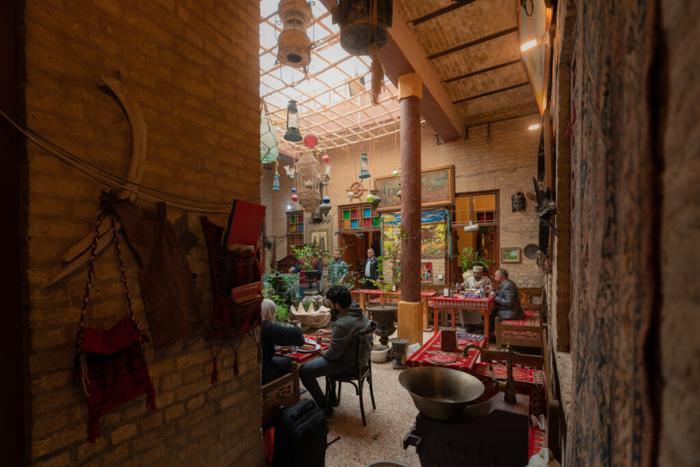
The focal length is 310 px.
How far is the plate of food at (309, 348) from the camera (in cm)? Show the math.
Edge pixels: (297, 348), (321, 347)
Actual span ≈ 27.7 cm
Span in the image = √((321 - 297)² + (348 - 347)²) = 24 px
Distance = focal length · actual span / span in the image = 310 · 27.7 / 24 = 357.8 cm
